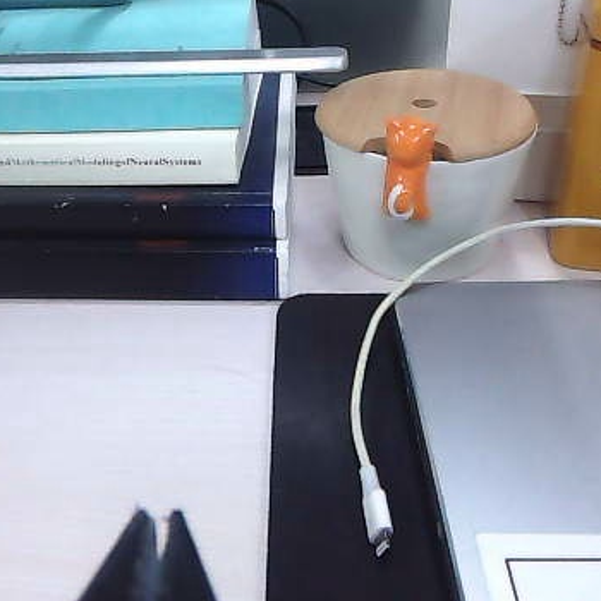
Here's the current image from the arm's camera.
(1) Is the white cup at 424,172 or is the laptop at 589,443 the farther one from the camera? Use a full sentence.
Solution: Of the two, the white cup at 424,172 and the laptop at 589,443, the farther is the white cup.
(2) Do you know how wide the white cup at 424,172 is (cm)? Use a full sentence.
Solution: A gripper closing on the white cup at 424,172 needs an opening of about 9.0 centimeters.
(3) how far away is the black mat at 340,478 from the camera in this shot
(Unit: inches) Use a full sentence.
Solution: The black mat at 340,478 appears at a camera distance of 11.1 inches.
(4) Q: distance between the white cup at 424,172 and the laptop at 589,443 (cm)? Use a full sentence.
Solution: Taking depth into account, the white cup at 424,172 and the laptop at 589,443 are 12.5 centimeters apart.
